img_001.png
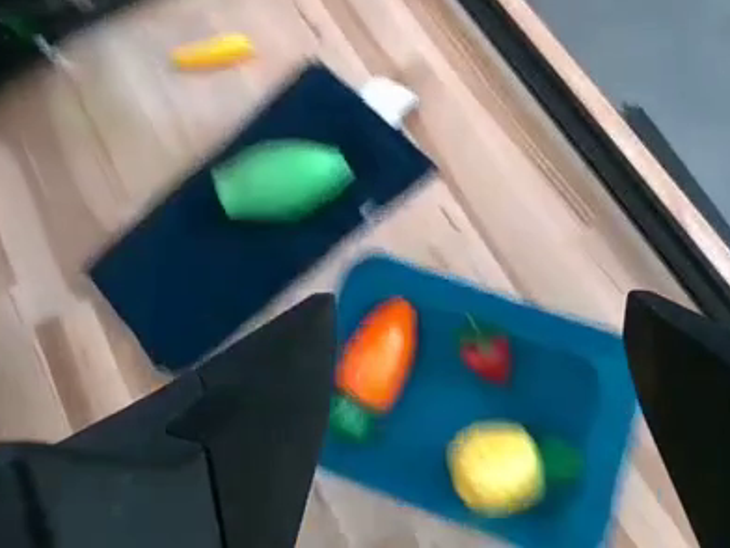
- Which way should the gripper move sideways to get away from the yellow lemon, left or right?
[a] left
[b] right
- a
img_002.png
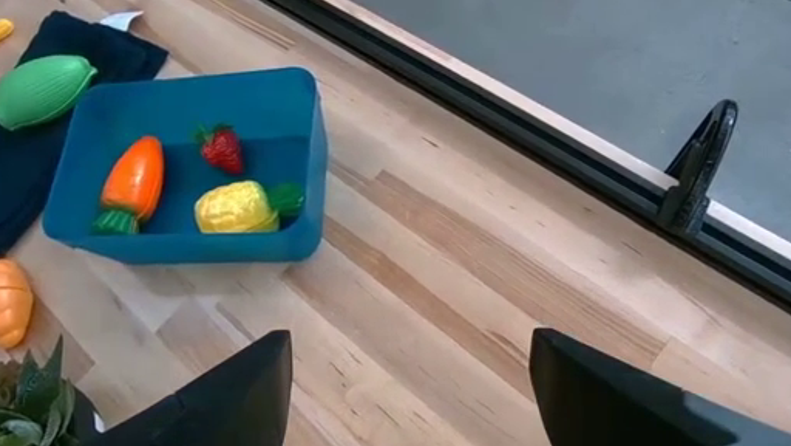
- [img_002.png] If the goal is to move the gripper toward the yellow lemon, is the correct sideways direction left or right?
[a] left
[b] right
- a
